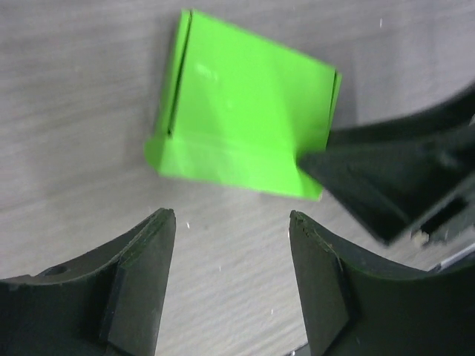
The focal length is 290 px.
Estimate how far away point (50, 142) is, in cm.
18.4
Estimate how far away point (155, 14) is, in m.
0.19
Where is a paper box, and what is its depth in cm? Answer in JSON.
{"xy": [248, 101], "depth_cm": 19.1}
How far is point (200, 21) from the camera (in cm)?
17.7
